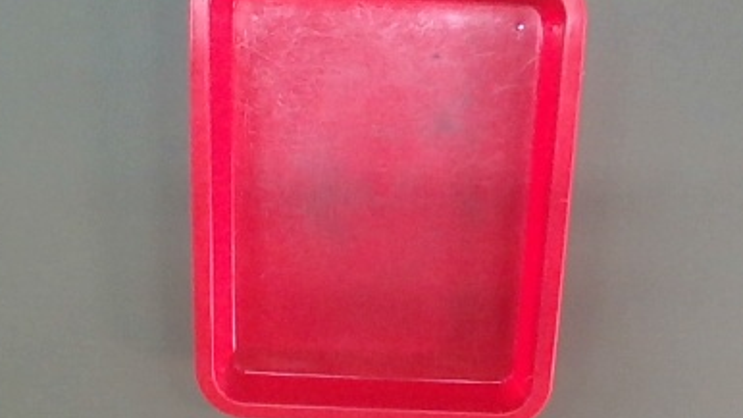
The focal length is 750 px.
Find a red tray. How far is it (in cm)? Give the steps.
Pixel: (385, 103)
Edge pixels: (194, 184), (569, 198)
Apparent span = sqrt((569 - 194)^2 + (198 - 184)^2) = 375 px
Actual span: about 26.4 cm
Distance from the camera = focal length * actual span / apparent span = 750 * 26.4 / 375 = 52.8 cm
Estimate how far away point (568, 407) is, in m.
0.588
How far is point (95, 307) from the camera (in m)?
0.578
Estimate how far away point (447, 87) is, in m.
0.536
